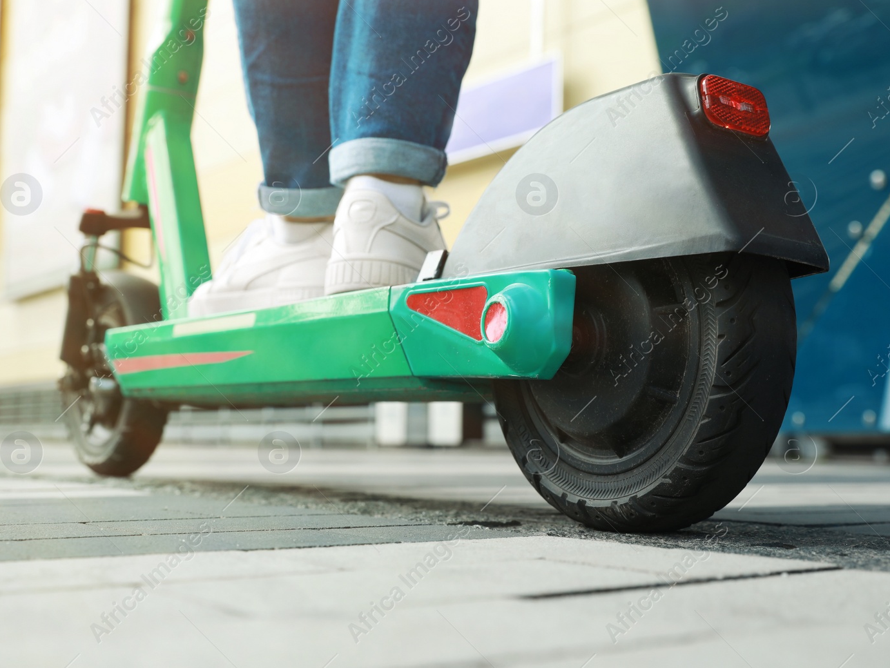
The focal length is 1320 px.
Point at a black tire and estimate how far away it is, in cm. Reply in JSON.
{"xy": [659, 392], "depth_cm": 106.7}
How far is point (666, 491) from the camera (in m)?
1.045
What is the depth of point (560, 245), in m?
1.098
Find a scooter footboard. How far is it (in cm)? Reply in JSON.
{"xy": [356, 344], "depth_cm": 124.2}
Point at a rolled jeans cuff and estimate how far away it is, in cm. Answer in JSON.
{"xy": [387, 160], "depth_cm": 125.2}
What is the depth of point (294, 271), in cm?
138.4
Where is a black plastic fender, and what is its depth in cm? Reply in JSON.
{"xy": [638, 191], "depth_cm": 105.6}
